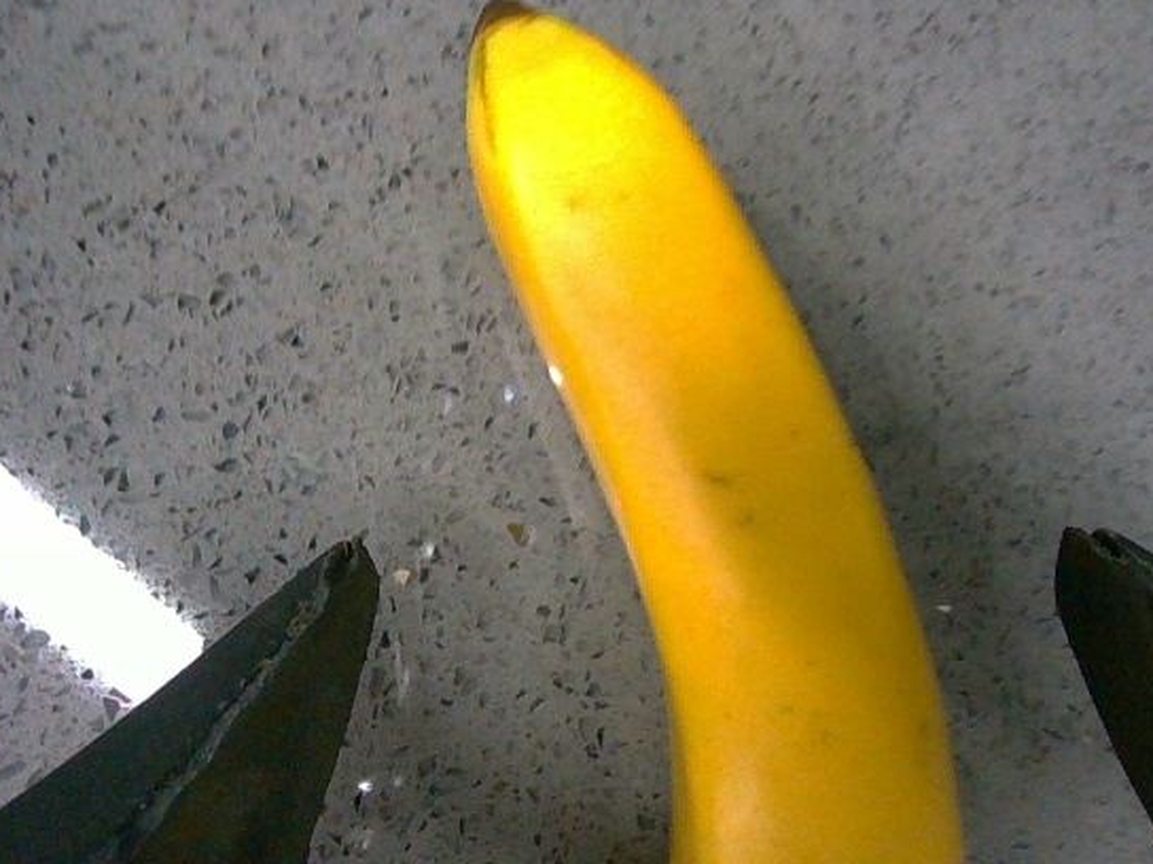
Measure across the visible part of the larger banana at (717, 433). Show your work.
Actual size ≈ 3.1 cm
Endpoints: (597, 468), (833, 400)
Size in the image = √((833 - 597)² + (468 - 400)²) = 246 px
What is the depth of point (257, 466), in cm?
12.4
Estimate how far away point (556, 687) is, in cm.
12.5
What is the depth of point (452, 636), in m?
0.12
